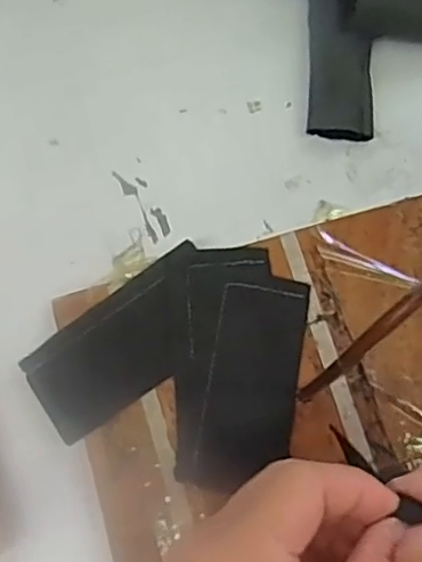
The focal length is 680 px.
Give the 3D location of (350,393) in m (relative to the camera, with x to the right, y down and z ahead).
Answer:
(0.074, 0.060, 0.368)

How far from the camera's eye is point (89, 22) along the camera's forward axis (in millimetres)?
433

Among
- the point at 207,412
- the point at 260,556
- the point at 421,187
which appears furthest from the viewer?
the point at 421,187

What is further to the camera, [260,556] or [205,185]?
[205,185]

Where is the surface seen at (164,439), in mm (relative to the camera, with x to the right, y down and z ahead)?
(-24, 83, 361)

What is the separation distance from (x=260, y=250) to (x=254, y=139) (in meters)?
0.08

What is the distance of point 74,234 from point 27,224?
2.9cm

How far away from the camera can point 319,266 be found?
384 mm

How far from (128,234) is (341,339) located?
0.14 metres

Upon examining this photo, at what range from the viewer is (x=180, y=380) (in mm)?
366

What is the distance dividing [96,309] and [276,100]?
17.1cm

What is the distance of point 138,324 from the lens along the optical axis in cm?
37.3

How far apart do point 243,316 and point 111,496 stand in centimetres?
11.7

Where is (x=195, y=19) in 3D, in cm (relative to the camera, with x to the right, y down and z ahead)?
(-1.0, -16.8, 43.0)

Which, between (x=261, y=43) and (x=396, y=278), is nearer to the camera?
(x=396, y=278)

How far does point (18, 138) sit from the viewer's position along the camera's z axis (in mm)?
413

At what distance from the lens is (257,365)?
0.37 meters

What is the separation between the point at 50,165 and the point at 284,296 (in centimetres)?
16.3

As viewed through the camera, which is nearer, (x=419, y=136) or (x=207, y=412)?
(x=207, y=412)

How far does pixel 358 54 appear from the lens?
41.6cm

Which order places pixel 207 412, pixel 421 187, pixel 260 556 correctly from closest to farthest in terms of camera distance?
pixel 260 556 → pixel 207 412 → pixel 421 187

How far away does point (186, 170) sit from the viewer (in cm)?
41.1

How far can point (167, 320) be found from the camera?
0.37 meters
